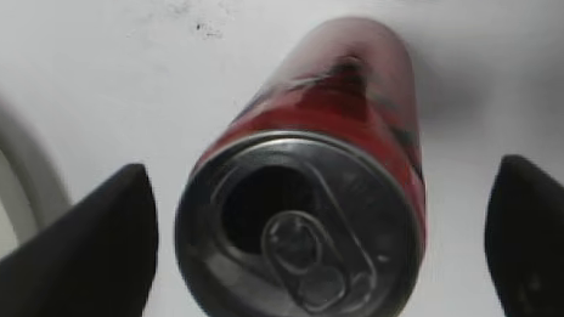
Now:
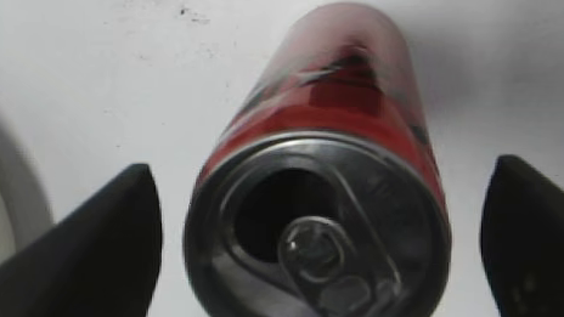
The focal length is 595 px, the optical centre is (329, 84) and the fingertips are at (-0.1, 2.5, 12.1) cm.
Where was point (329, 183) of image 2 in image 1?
[309, 179]
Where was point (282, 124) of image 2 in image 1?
[267, 124]
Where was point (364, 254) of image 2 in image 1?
[340, 247]
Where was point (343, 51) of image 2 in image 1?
[336, 61]
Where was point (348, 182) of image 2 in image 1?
[325, 179]
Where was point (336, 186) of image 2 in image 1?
[314, 183]
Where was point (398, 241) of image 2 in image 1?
[372, 235]
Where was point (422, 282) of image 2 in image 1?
[397, 276]
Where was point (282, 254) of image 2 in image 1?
[265, 246]
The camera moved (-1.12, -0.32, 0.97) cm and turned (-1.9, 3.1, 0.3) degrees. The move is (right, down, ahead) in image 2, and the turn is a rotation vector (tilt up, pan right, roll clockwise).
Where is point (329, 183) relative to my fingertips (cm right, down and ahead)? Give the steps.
In image 1: (309, 179)
Lens distortion: small
With the camera's turn undone = (309, 179) rotated by (1.9, -3.1, -0.3) degrees = (277, 159)
Shift in x = 277 − 329 = -52 px
Pixels from centre = 277 − 329 = -52 px
Depth = (focal length × move right − pixels from centre × move ahead) / shift = (595 × (-1.12) − (-52) × 0.97) / (-52) = (-666.4 − (-50.44)) / (-52) = -615.96 / (-52) = 11.8 cm
Right of the camera = (x − centre x) × depth / focal length = (329 − 329) × 11.8 / 595 = 0.0 cm
Down from the camera = (y − centre y) × depth / focal length = (183 − 84) × 11.8 / 595 = 2.0 cm
Offset = (right, down, depth) − fingertips = (0.0, 2.0, 11.8) − (-0.1, 2.5, 12.1) = (0.1, -0.5, -0.3) cm
Between the fingers? yes
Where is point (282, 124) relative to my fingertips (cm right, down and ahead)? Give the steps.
In image 1: (267, 124)
Lens distortion: small
With the camera's turn undone = (267, 124) rotated by (1.9, -3.1, -0.3) degrees = (235, 105)
Shift in x = 235 − 282 = -47 px
Pixels from centre = 235 − 329 = -94 px
Depth = (focal length × move right − pixels from centre × move ahead) / shift = (595 × (-1.12) − (-94) × 0.97) / (-47) = (-666.4 − (-91.18)) / (-47) = -575.22 / (-47) = 12.2 cm
Right of the camera = (x − centre x) × depth / focal length = (282 − 329) × 12.2 / 595 = -1.0 cm
Down from the camera = (y − centre y) × depth / focal length = (124 − 84) × 12.2 / 595 = 0.8 cm
Offset = (right, down, depth) − fingertips = (-1.0, 0.8, 12.2) − (-0.1, 2.5, 12.1) = (-0.9, -1.7, 0.1) cm
Between the fingers? maybe
